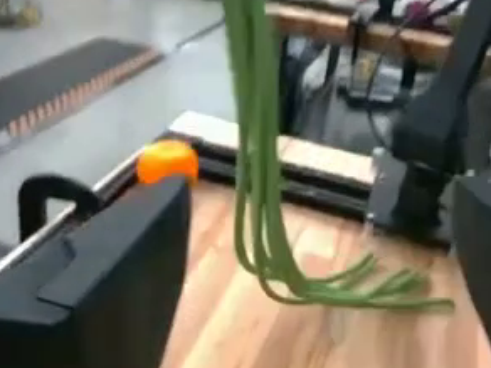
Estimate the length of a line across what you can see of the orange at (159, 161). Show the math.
Real size ≈ 7.8 cm
Edge pixels: (136, 162), (197, 160)
Size in the image = √((197 - 136)² + (162 - 160)²) = 61 px
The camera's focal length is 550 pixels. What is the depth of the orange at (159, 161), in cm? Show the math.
Depth = focal length · real size / size in the image = 550 · 7.8 / 61 = 70.3 cm
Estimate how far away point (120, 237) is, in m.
0.074
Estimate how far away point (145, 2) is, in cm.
480.8
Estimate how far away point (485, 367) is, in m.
0.515
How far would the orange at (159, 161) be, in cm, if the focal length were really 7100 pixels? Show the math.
Depth = focal length · real size / size in the image = 7100 · 7.8 / 61 = 907.9 cm
